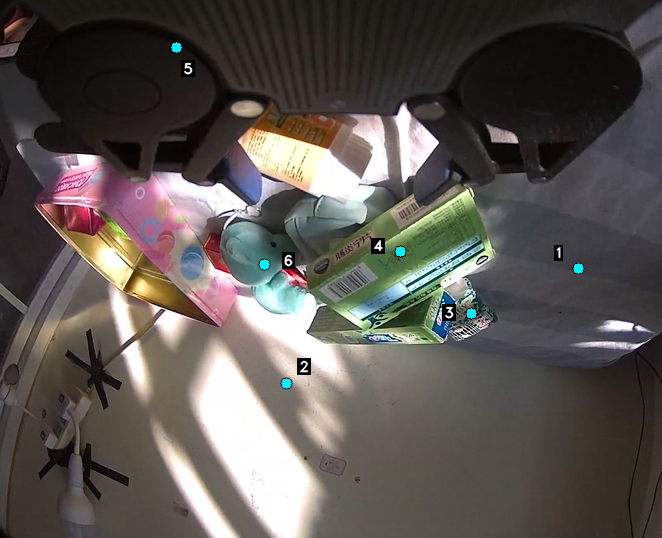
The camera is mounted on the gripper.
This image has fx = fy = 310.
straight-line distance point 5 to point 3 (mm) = 319
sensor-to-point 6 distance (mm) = 287
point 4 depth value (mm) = 201
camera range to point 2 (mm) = 451
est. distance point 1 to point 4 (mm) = 183
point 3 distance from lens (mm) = 298
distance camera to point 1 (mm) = 224
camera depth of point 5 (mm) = 39
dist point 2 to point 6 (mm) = 243
